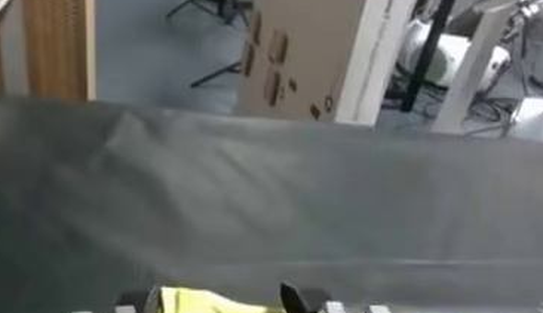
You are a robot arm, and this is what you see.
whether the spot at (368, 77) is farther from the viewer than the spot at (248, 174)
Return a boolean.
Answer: True
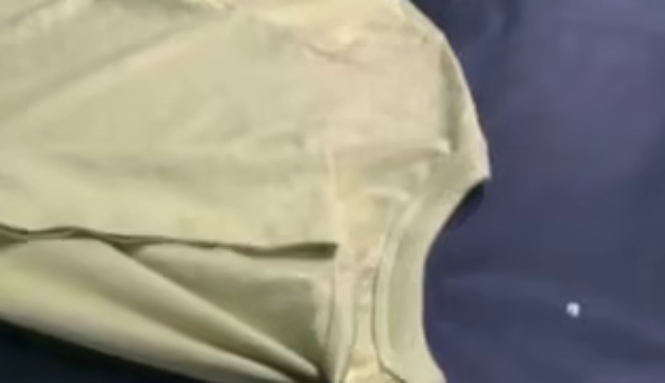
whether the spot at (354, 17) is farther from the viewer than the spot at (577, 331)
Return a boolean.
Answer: True
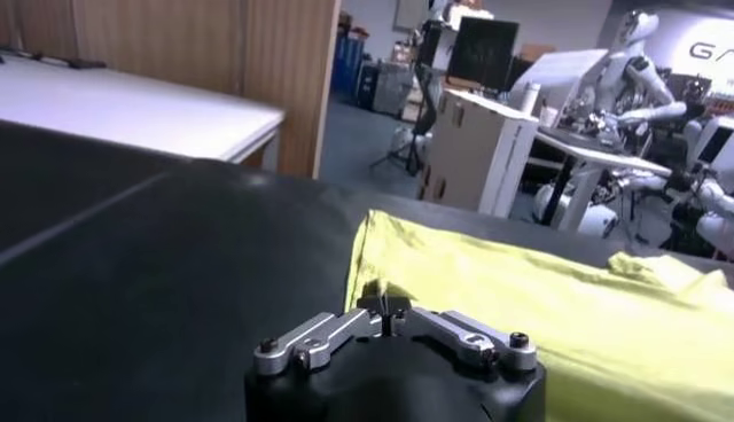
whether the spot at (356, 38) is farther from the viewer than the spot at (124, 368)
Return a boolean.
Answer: True
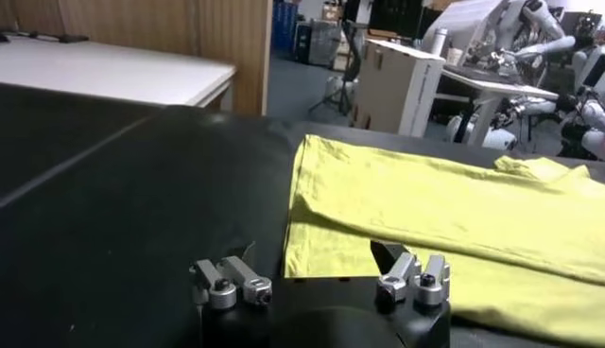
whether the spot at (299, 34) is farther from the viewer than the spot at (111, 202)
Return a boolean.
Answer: True
